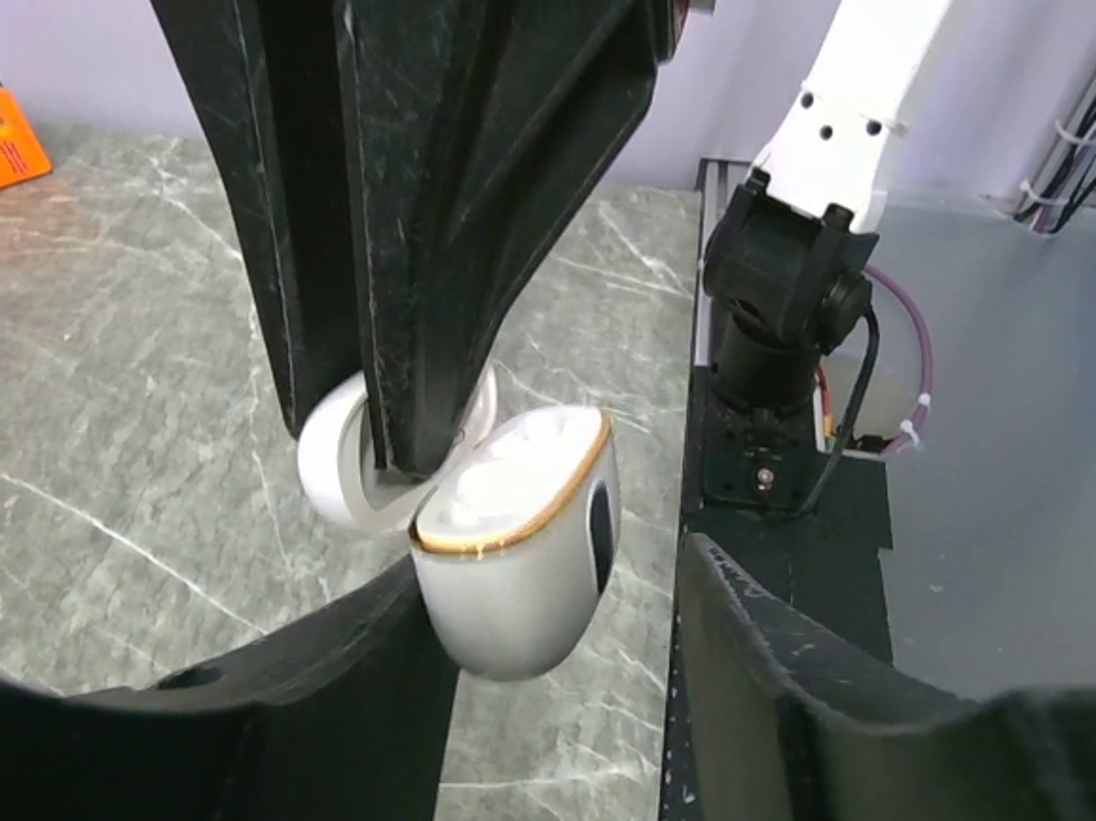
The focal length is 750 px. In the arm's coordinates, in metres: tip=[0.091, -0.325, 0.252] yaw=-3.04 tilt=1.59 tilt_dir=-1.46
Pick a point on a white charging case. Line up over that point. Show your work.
White charging case: pixel (516, 531)
Where the gripper would land: (574, 547)
Gap right in the image ≈ -0.007 m
Gap up in the image ≈ -0.026 m, after correcting for the viewing angle (in raw pixels, the point is above the landing spot)
Image right, in the arm's axes = (cos(yaw), sin(yaw)) = (cos(-3.04), sin(-3.04)) = (-0.995, -0.101)
Image up, in the arm's axes = (-sin(yaw), cos(yaw)) = (0.101, -0.995)
Move = gap right × image right + gap up × image up = -0.007 × (-0.995, -0.101) + (-0.026) × (0.101, -0.995) = (0.004, 0.027) m
New position = tip + move = (0.091, -0.325) + (0.004, 0.027) = (0.095, -0.298) m
Distance to move = √(0.004² + 0.027²) = 0.027 m
Already lined up (within 0.02 m)? 0.027 ≥ 0.02, so no
